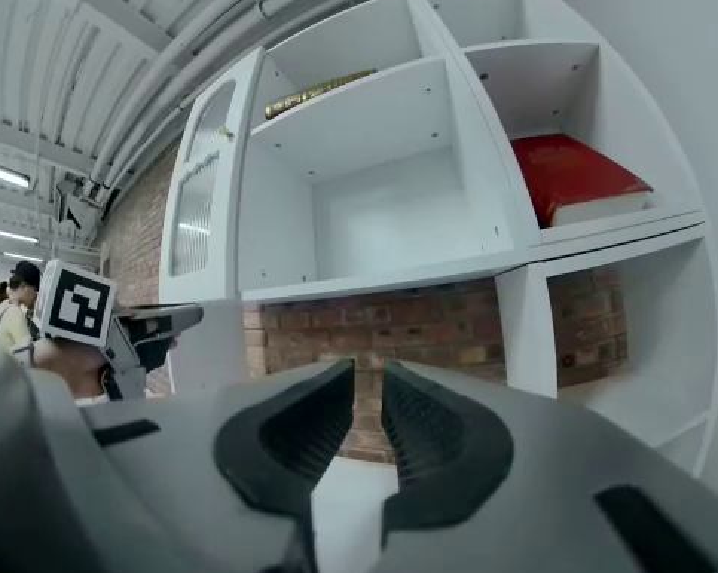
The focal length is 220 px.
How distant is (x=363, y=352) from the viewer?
0.588 m

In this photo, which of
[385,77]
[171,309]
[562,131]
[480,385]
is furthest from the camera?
[562,131]

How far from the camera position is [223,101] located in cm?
46.9

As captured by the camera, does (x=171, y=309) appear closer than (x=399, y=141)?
Yes

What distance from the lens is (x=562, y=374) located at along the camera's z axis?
40.6cm

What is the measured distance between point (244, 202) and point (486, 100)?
413 millimetres

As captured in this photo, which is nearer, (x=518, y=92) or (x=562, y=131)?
(x=518, y=92)

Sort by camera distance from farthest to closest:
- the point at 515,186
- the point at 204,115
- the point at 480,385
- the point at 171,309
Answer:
the point at 204,115, the point at 171,309, the point at 515,186, the point at 480,385

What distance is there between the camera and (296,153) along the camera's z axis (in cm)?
43.8

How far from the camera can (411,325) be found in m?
0.541

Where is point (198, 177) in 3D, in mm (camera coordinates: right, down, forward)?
(-379, -242, 426)

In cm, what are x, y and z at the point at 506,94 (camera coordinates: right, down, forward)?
(26.9, -34.3, 27.2)

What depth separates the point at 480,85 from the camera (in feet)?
0.658

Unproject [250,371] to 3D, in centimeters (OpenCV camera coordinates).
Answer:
(-38.0, 30.7, 74.7)

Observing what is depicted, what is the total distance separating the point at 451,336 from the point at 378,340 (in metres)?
0.180

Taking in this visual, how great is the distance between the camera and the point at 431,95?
296 millimetres

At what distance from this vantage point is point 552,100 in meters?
0.261

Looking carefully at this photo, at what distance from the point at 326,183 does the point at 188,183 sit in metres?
0.359

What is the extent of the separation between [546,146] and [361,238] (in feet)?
1.444

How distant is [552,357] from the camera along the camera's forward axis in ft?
0.607

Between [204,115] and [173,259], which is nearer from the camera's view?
[173,259]

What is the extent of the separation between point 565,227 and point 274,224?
0.473 meters

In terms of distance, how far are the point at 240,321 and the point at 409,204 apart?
59.0 cm
